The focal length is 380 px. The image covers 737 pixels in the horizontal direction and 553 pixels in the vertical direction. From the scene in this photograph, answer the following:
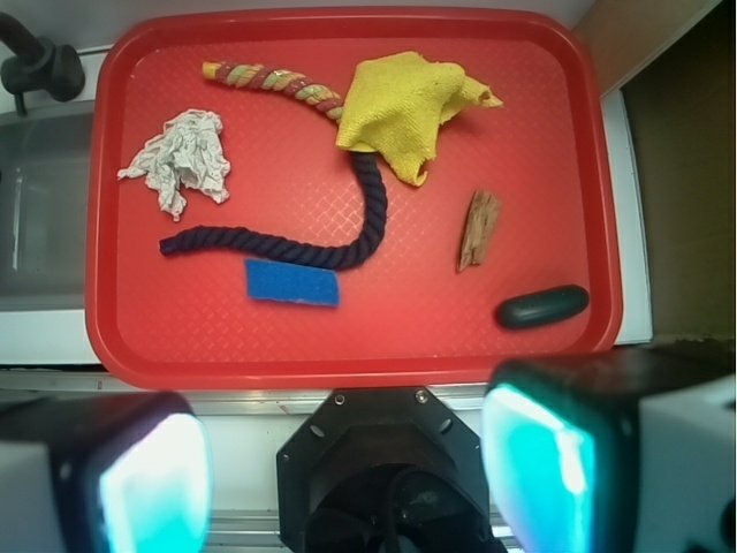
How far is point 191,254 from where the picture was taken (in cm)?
29.6

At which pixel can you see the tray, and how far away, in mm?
(346, 346), 297 mm

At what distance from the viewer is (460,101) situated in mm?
278

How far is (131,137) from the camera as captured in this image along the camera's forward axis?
0.988 ft

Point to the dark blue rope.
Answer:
(334, 252)

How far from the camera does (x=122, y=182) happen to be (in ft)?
0.978

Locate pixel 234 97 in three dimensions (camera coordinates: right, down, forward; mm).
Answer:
(-95, -152, 306)

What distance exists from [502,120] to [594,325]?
18.8cm

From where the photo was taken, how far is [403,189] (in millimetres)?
307

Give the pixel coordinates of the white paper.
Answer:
(182, 159)

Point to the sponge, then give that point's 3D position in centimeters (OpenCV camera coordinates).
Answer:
(293,283), at (-4.3, 0.1, 28.7)

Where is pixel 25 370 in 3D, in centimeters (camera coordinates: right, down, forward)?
(-27.8, 7.6, 30.3)

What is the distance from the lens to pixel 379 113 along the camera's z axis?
0.861 ft

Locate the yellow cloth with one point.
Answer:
[409, 111]

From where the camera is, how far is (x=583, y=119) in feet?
1.027

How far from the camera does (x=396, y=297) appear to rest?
301 millimetres

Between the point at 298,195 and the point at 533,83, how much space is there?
0.747 feet

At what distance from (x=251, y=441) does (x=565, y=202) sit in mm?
327

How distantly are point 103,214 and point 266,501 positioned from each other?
261 mm
